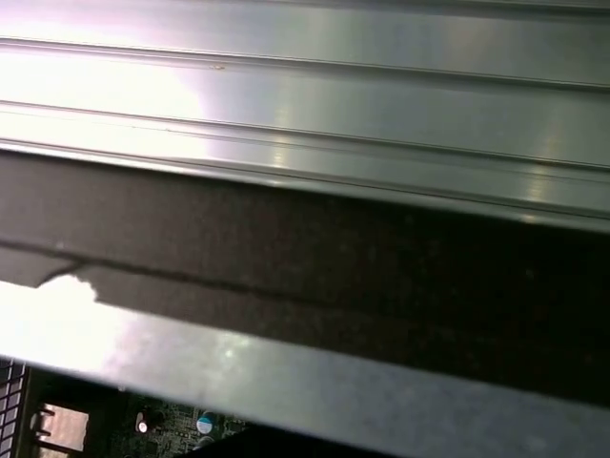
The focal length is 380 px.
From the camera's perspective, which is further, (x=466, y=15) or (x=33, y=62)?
(x=33, y=62)

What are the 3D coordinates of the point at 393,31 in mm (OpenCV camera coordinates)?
(47, -107, 195)

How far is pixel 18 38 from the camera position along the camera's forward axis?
0.760 ft

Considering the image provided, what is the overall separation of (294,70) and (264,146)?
4.4 centimetres

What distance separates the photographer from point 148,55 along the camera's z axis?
21.8 cm

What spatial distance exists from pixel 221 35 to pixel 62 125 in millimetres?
111

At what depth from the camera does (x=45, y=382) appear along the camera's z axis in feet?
0.55

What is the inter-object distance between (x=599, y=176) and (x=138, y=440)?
259 millimetres

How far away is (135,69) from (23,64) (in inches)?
3.03

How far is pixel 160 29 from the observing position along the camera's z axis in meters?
0.22

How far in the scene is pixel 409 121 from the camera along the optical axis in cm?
19.3

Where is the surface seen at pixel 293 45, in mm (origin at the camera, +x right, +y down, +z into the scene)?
(-6, -104, 205)

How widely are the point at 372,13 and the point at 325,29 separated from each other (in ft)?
0.08

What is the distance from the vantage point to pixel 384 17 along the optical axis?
0.20 meters

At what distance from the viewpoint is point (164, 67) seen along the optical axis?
0.710 feet

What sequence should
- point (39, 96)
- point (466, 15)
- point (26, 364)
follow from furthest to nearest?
1. point (39, 96)
2. point (466, 15)
3. point (26, 364)

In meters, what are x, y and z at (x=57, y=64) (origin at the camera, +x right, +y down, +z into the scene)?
(-0.150, -0.105, 0.228)

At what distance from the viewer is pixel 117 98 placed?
221mm

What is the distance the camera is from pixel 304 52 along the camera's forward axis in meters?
0.20

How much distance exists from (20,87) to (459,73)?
0.26 metres

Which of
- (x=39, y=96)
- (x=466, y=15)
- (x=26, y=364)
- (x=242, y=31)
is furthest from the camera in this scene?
(x=39, y=96)

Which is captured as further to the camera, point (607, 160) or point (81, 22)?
point (81, 22)
